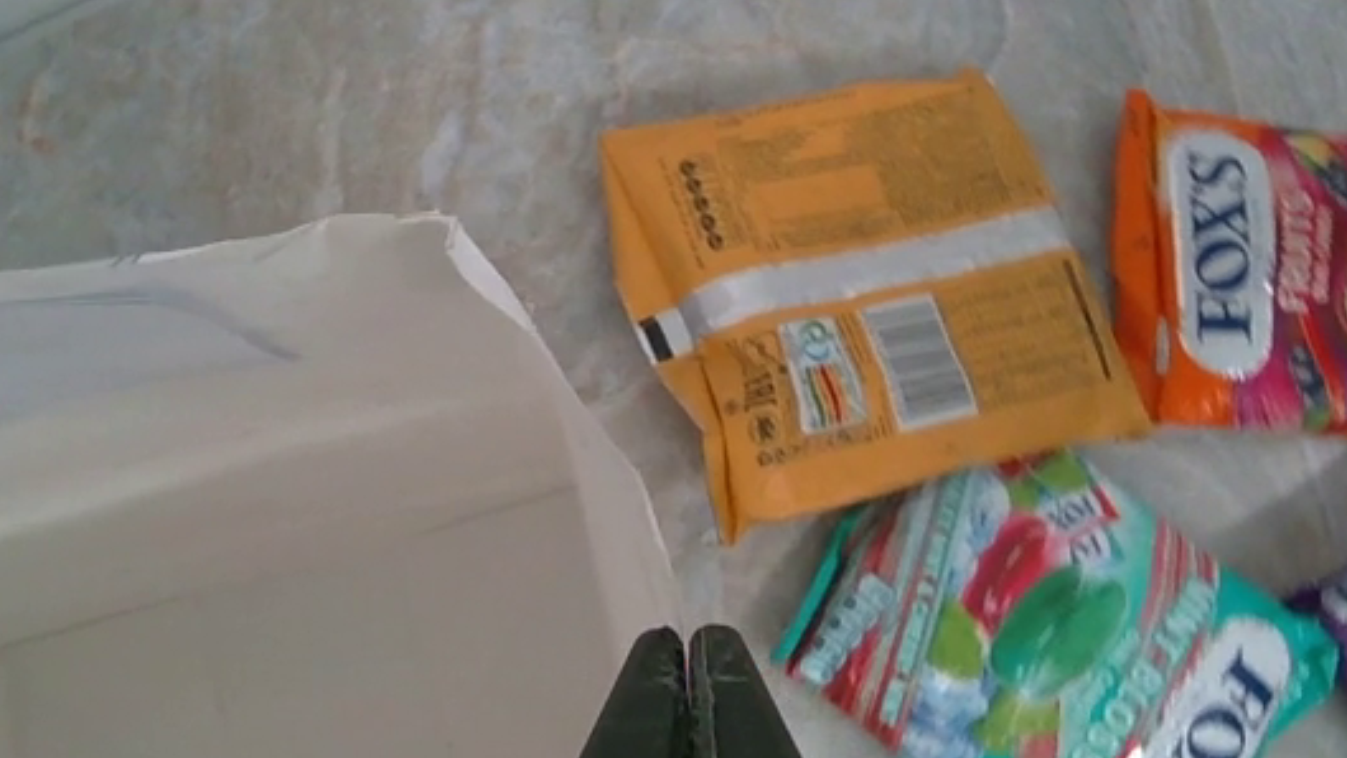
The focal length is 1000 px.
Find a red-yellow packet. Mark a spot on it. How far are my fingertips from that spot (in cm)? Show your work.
Where the fingertips would meet: pixel (689, 681), depth ≈ 9.6 cm
Red-yellow packet: pixel (1289, 270), depth ≈ 37.2 cm
Ahead = object depth - fingertip depth = 37.2 - 9.6 = 27.6 cm
Right of the fingertips ≈ 23.0 cm
Down from the fingertips ≈ -5.8 cm
Total distance = √(ahead² + right² + down²) = √(27.6² + 23.0² + (-5.8)²) = 36.4 cm
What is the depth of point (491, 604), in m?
0.346
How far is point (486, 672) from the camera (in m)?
0.340
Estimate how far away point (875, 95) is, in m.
0.373
